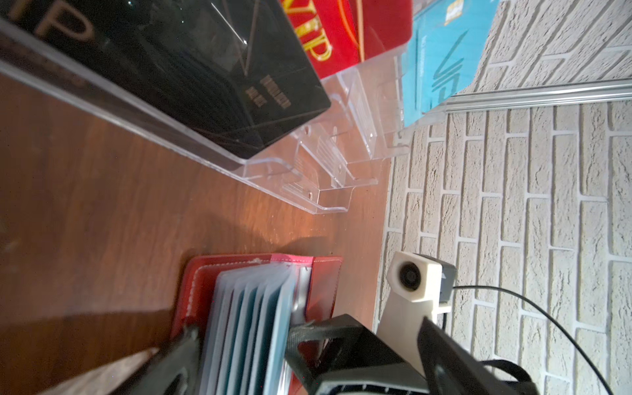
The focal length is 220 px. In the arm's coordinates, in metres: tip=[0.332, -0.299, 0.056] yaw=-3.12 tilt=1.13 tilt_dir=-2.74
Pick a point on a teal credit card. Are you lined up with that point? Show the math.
Teal credit card: at (453, 25)
Spot straight below the gripper: (226, 305)
Error right in the image: about 0.067 m
Error up in the image: about 0.135 m
Image right, in the arm's axes = (cos(yaw), sin(yaw)) = (cos(-3.12), sin(-3.12)) = (-1.000, -0.022)
Image up, in the arm's axes = (-sin(yaw), cos(yaw)) = (0.022, -1.000)
Move = error right * image right + error up * image up = 0.067 * (-1.000, -0.022) + 0.135 * (0.022, -1.000) = (-0.064, -0.136) m
Target = tip + move = (0.332, -0.299) + (-0.064, -0.136) = (0.268, -0.435) m
Distance to move = sqrt((-0.064)^2 + (-0.136)^2) = 0.150 m
Lined up (within 0.02 m)? 0.150 >= 0.02, so no
